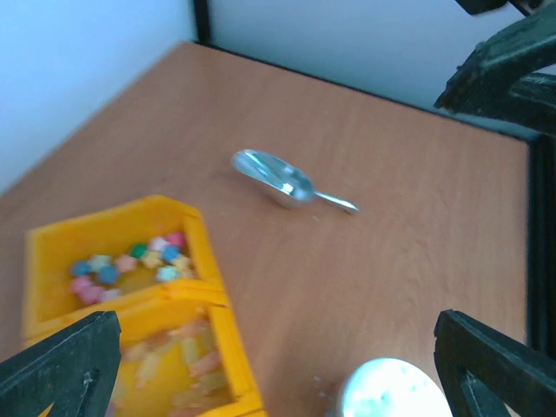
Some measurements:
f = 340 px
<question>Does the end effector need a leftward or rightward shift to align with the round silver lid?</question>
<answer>right</answer>
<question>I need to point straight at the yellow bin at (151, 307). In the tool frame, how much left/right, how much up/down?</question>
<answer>left by 0.12 metres, down by 0.15 metres</answer>
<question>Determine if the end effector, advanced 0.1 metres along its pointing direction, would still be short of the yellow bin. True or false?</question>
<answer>true</answer>
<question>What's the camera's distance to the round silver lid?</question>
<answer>0.27 metres</answer>
